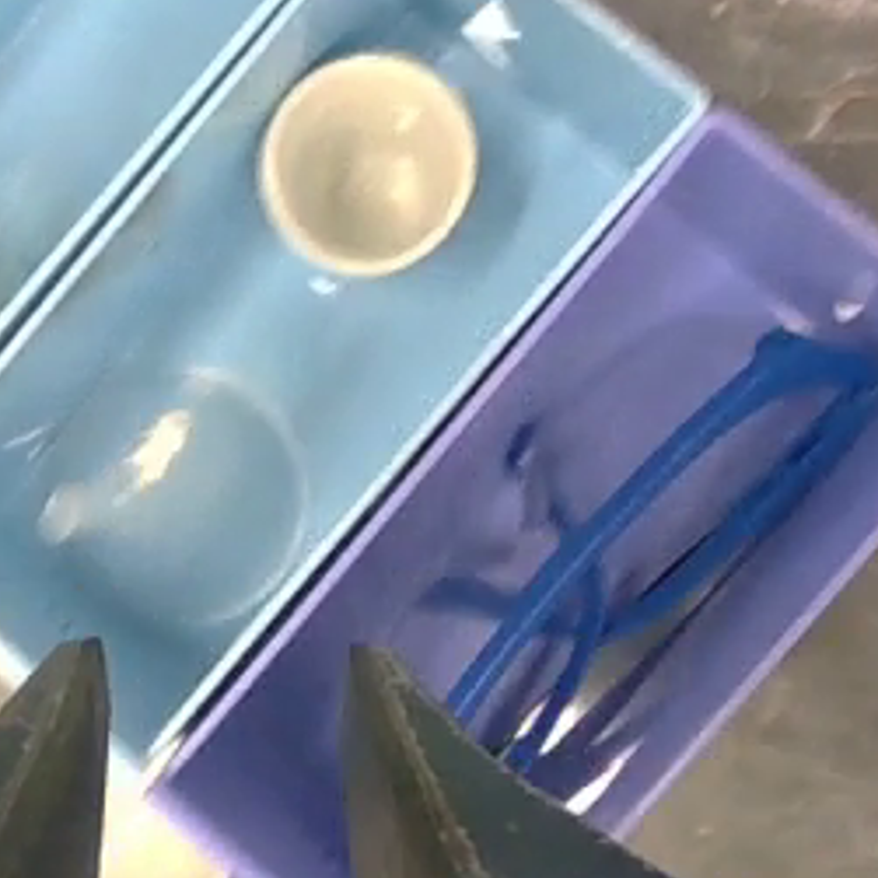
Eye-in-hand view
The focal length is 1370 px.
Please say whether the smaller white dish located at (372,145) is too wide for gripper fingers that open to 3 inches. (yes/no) no
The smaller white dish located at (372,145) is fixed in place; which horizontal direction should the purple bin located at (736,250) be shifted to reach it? left
